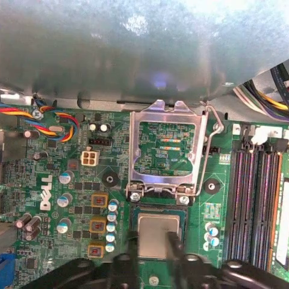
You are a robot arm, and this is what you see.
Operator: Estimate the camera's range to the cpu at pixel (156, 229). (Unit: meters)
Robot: 0.169 m
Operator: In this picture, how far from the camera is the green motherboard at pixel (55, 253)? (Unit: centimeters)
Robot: 17.4 cm
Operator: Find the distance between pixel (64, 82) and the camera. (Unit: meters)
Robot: 0.126 m
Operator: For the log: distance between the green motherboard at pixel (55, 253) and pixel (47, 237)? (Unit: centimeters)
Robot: 1.3 cm
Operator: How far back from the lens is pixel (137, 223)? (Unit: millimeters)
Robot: 170 mm
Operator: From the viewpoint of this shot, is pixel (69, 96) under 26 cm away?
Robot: yep
